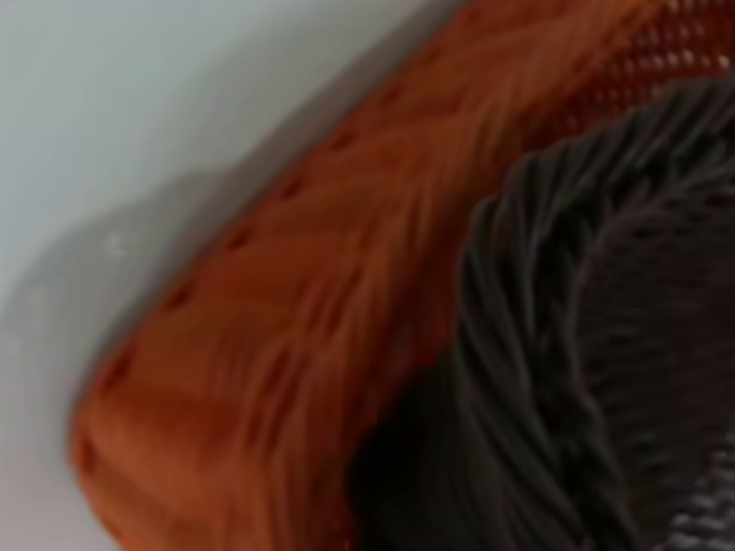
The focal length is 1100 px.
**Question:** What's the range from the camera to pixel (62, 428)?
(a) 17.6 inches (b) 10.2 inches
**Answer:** (b)

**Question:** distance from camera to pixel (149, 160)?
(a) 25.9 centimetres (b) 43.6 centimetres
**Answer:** (a)

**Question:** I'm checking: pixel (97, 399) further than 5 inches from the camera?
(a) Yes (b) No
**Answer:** (a)

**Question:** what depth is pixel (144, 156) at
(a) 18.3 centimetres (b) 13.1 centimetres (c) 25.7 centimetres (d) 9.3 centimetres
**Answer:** (c)

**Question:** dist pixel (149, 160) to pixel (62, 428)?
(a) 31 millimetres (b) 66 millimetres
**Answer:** (b)

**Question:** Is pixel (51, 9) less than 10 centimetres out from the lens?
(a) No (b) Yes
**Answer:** (a)

